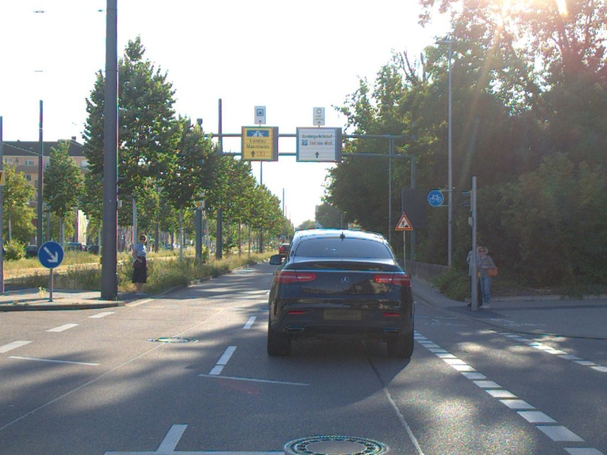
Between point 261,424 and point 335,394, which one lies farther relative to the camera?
point 335,394

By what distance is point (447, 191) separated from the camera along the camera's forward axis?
1531 inches

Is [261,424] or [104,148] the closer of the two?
[261,424]

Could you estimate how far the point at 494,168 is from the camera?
112ft

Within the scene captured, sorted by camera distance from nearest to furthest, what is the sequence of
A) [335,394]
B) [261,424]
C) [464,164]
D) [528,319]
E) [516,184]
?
1. [261,424]
2. [335,394]
3. [528,319]
4. [516,184]
5. [464,164]

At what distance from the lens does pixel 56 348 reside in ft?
40.9

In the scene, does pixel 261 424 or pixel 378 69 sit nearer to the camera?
pixel 261 424

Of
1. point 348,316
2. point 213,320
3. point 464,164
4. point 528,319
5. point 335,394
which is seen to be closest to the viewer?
point 335,394

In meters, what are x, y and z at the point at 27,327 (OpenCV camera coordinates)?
(-4.79, 1.65, 15.24)

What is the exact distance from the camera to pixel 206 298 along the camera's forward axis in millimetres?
25251

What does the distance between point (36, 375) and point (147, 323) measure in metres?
6.87

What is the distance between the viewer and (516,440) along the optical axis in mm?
6655

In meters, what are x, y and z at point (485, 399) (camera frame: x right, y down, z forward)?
(1.80, 1.63, 8.56)

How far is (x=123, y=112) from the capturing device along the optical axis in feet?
92.4

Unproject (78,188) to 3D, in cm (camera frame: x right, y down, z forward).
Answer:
(-1541, -254, 6037)

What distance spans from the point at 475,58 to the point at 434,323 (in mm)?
23684

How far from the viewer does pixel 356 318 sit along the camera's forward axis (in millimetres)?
10762

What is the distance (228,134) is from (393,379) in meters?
35.8

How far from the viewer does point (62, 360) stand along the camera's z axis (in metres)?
11.1

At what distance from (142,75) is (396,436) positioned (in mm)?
23994

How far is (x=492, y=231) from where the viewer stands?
28.8m

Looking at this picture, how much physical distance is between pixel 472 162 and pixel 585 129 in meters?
5.29

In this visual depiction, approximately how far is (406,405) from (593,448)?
2150 mm
